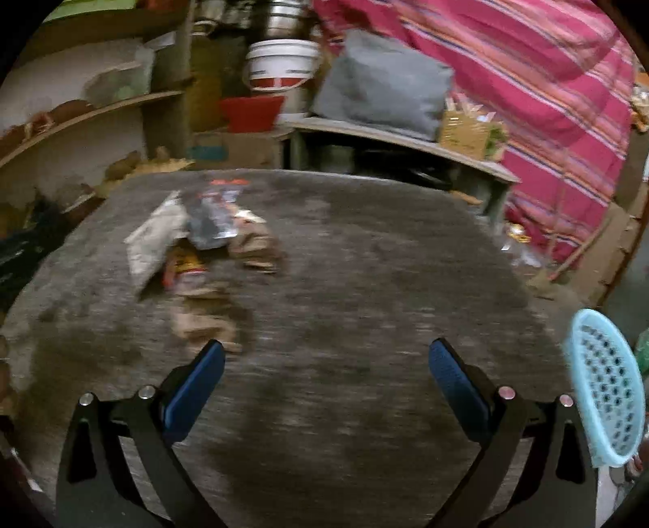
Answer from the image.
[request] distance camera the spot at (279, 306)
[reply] 0.208 meters
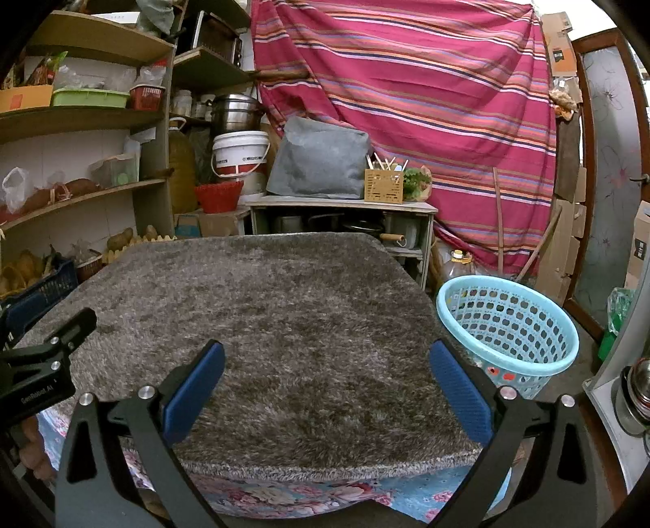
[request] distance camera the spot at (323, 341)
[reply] 0.271 meters
